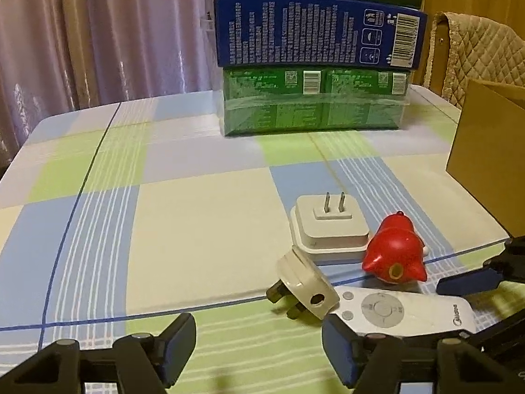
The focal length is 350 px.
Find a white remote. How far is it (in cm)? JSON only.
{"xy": [367, 310], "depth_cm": 23.2}
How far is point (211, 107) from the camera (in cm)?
51.6
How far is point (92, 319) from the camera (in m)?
0.23
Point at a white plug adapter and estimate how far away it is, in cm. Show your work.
Location: (328, 225)
Edge pixels: (291, 231), (367, 225)
Apparent size = √((367 − 291)² + (231 − 225)²) = 76 px
Actual size ≈ 6.3 cm
Depth = focal length × actual size ÷ apparent size = 350 × 6.3 ÷ 76 = 29.0 cm
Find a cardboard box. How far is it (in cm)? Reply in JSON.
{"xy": [523, 152], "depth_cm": 26.4}
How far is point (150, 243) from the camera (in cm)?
29.6
